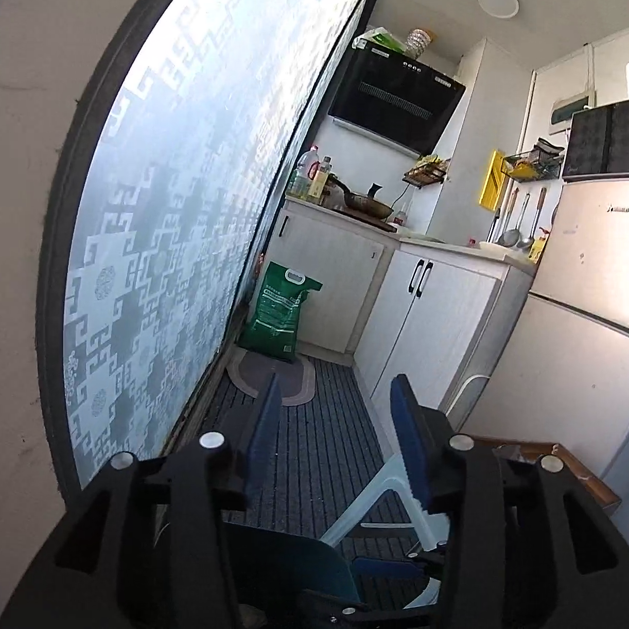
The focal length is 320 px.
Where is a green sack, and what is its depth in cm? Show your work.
Pixel: (272, 328)
Endpoints: (264, 355), (296, 271)
Size in the image = √((296 − 264)² + (355 − 271)²) = 90 px
Real size ≈ 41.9 cm
Depth = focal length × real size / size in the image = 320 × 41.9 / 90 = 149.0 cm
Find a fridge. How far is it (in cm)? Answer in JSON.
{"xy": [597, 277], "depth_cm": 45.3}
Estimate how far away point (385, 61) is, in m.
1.477
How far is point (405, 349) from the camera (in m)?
1.074
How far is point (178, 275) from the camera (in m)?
0.380
